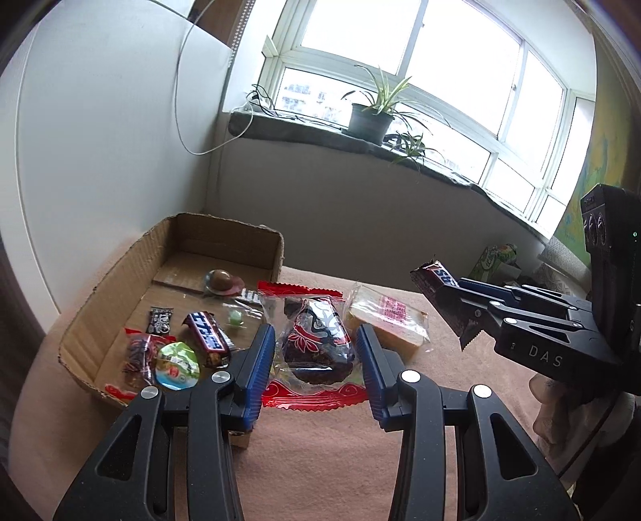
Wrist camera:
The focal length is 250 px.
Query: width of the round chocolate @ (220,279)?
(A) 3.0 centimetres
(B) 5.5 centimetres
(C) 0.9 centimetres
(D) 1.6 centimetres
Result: (A) 3.0 centimetres
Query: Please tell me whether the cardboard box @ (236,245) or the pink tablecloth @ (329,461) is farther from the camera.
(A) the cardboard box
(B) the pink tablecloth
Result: (A) the cardboard box
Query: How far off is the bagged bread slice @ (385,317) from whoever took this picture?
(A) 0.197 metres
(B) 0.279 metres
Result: (B) 0.279 metres
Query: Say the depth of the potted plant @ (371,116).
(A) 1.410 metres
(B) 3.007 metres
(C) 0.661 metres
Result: (C) 0.661 metres
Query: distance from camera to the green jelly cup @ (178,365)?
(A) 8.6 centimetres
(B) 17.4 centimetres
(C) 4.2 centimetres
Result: (B) 17.4 centimetres
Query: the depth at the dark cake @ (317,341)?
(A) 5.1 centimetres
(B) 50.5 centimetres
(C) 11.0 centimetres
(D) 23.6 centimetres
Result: (C) 11.0 centimetres
